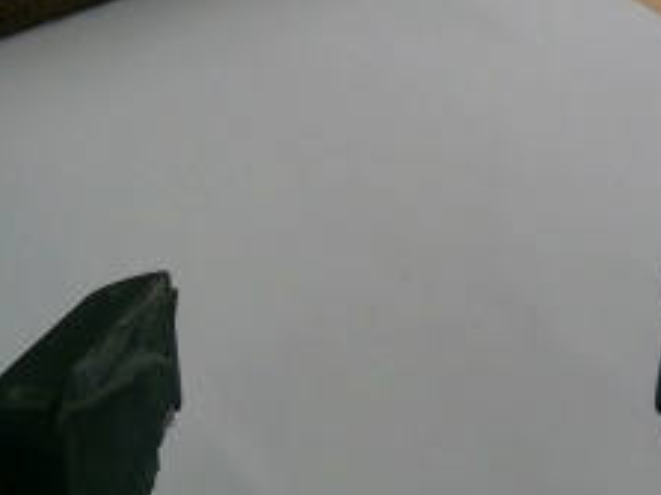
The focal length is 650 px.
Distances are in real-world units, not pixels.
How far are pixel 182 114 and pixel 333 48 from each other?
9.7cm

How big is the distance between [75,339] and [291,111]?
0.870ft

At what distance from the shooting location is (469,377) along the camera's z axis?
240 mm

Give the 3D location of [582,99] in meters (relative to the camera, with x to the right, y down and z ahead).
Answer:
(0.139, -0.081, 0.353)

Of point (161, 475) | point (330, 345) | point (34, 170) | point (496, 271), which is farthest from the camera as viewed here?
point (34, 170)

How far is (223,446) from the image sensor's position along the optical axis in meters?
0.22

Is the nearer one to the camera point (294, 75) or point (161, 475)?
point (161, 475)

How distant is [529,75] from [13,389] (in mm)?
347

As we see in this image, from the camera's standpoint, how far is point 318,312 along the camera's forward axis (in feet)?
0.84

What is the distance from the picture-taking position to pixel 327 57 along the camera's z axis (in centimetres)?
36.2

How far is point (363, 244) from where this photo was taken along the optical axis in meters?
0.28

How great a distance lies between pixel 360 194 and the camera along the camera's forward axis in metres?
0.30

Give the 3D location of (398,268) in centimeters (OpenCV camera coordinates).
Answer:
(2.9, 0.9, 27.2)

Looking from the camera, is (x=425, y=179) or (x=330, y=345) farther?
(x=425, y=179)

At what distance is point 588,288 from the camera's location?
0.887ft

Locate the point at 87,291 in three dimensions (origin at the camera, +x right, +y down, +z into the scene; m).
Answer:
(-0.096, 0.018, 0.258)

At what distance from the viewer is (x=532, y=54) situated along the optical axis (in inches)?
14.82

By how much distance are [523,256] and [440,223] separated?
0.128ft

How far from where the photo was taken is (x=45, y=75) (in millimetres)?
337

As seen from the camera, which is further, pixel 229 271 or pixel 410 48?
pixel 410 48

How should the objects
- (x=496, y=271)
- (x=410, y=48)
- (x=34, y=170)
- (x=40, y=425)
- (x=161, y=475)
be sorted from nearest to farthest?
(x=40, y=425)
(x=161, y=475)
(x=496, y=271)
(x=34, y=170)
(x=410, y=48)

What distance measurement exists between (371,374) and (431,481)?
4.5 cm

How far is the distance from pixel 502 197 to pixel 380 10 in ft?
0.52
